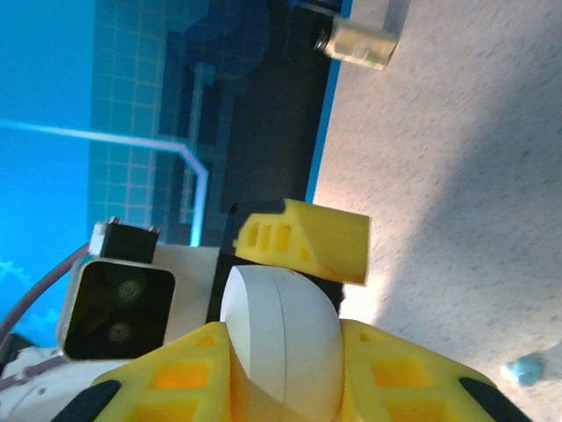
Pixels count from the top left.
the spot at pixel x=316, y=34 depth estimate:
17.3in
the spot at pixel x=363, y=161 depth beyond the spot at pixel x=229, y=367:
16.9in
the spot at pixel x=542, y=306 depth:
9.7in
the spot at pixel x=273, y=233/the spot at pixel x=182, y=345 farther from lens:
The spot at pixel x=273, y=233
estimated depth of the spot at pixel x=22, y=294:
24.6in
